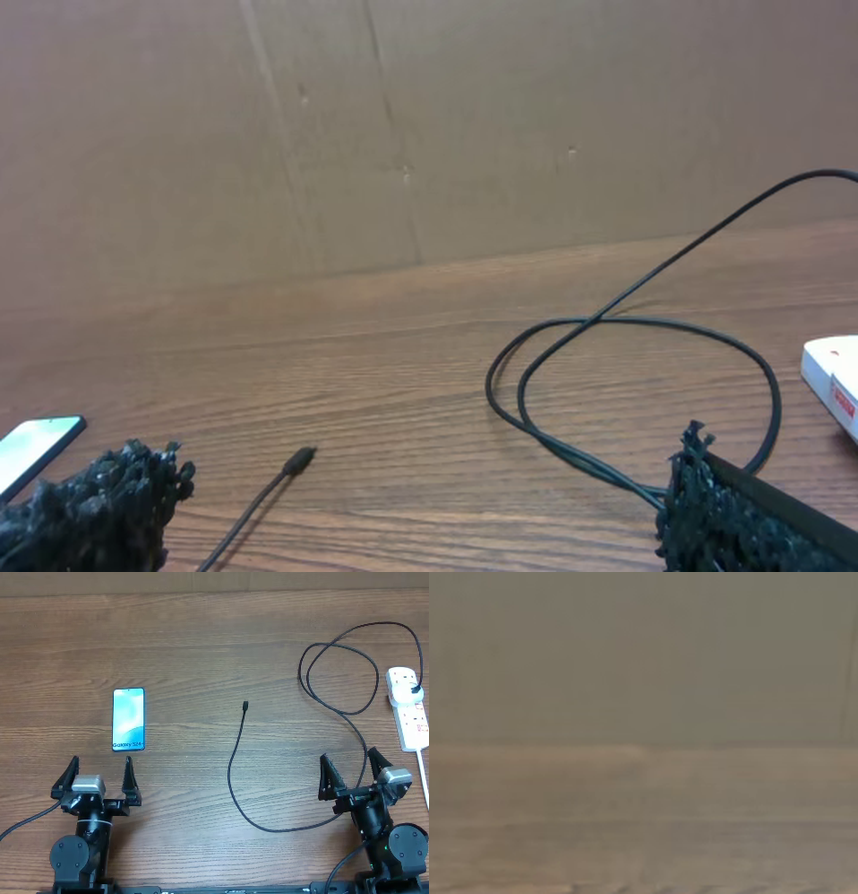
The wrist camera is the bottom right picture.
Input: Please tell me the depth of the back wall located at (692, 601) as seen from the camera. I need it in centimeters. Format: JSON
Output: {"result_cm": 58.3}
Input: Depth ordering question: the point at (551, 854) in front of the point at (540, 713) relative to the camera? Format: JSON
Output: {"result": true}
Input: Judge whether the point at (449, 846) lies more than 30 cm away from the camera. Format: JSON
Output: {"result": true}
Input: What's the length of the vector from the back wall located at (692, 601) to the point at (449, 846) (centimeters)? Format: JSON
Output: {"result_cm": 32.4}
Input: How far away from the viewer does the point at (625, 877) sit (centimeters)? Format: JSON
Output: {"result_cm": 41.7}
